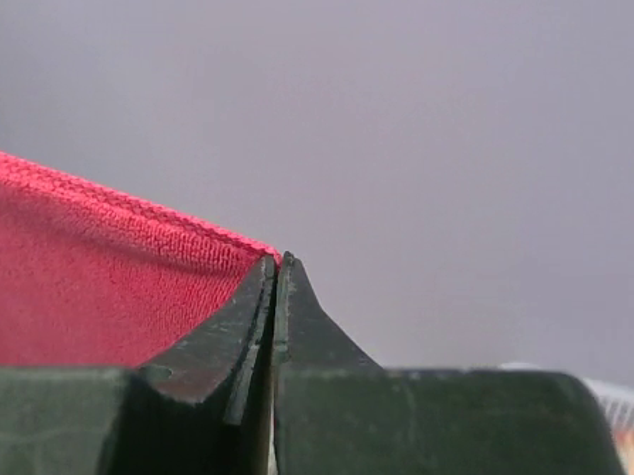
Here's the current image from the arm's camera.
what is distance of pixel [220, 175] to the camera 71.3 centimetres.
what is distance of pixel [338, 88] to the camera 58.0 centimetres.
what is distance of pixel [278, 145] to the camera 65.2 centimetres.
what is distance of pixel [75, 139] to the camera 77.3 centimetres.
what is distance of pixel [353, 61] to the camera 55.6 centimetres.
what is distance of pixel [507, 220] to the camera 60.3 centimetres.
